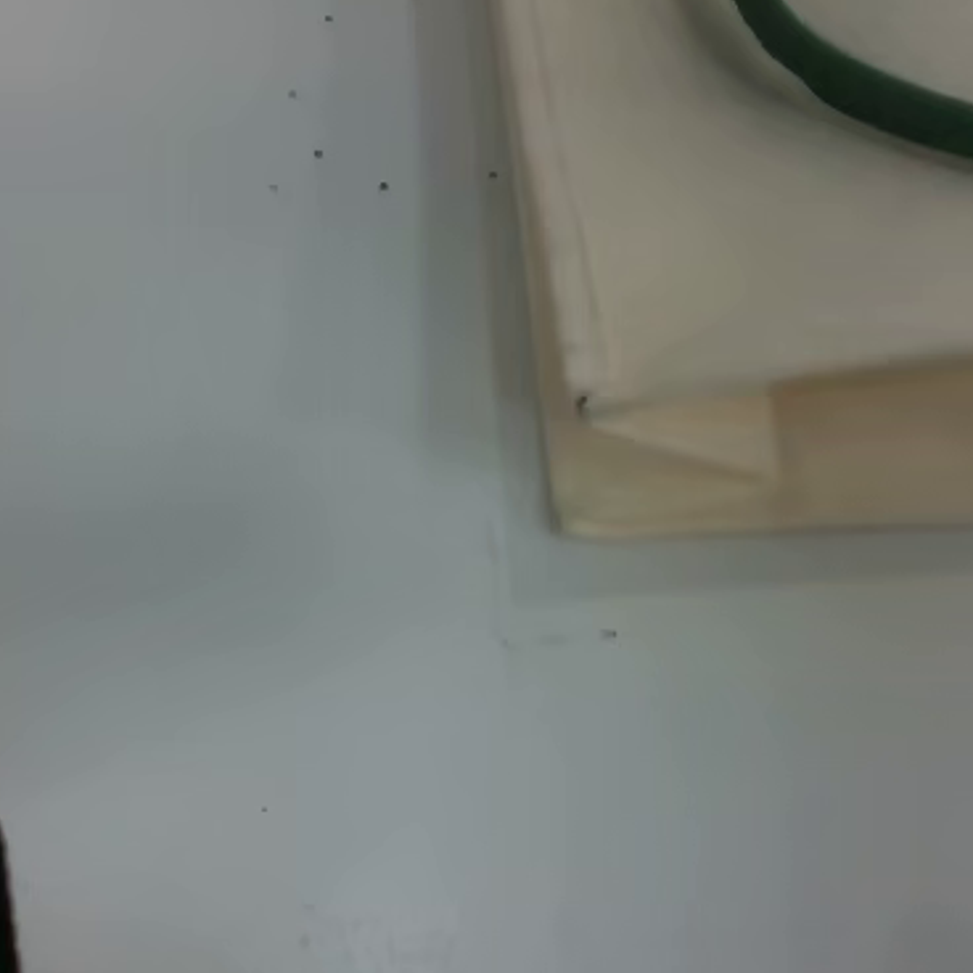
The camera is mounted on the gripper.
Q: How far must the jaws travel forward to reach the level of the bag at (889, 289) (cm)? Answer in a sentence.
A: The axial distance from the jaws to the bag at (889, 289) is 29.5 cm.
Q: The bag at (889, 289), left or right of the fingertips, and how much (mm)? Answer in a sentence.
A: The horizontal offset in the image from the tool tip to the bag at (889, 289) is 102 mm to the right.
